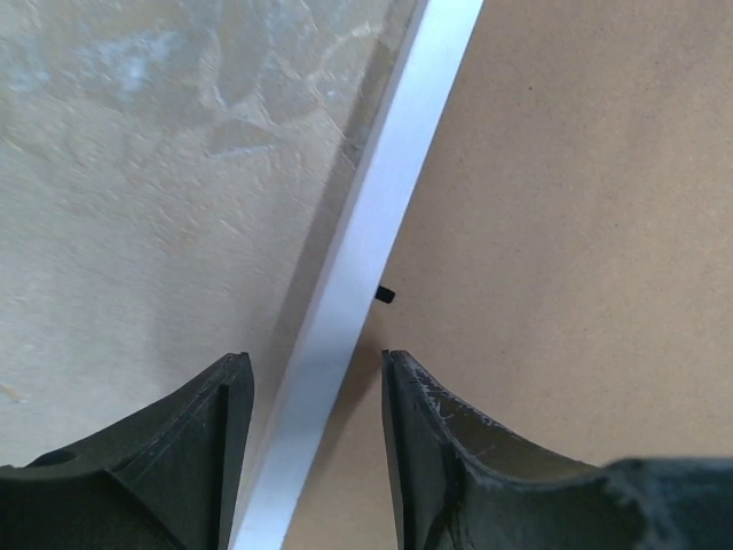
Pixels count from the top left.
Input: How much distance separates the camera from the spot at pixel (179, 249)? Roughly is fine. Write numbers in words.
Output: six inches
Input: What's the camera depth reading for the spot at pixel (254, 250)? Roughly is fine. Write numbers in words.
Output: six inches
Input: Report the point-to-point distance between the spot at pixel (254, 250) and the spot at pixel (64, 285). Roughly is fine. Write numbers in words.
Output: two inches
